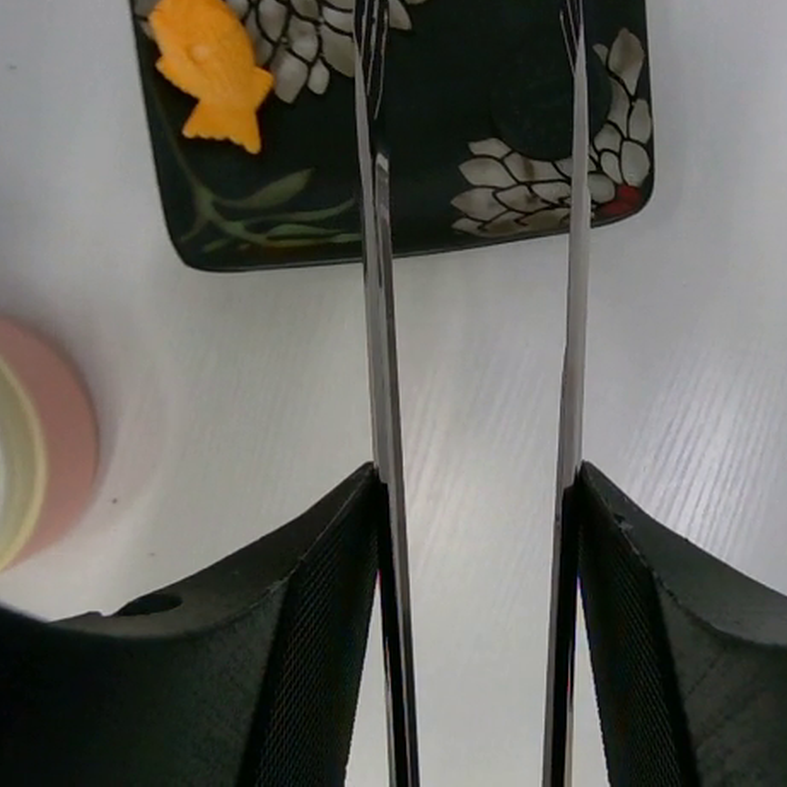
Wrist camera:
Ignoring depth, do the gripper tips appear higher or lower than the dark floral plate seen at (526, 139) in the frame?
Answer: The gripper tips are lower in the frame.
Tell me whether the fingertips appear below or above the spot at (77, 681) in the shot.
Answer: In the shot, the fingertips are above the spot at (77, 681).
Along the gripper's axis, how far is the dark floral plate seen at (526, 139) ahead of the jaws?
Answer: To be level with the dark floral plate seen at (526, 139), the gripper must still advance 6.3 in.
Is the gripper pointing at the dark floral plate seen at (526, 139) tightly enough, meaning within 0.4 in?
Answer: no
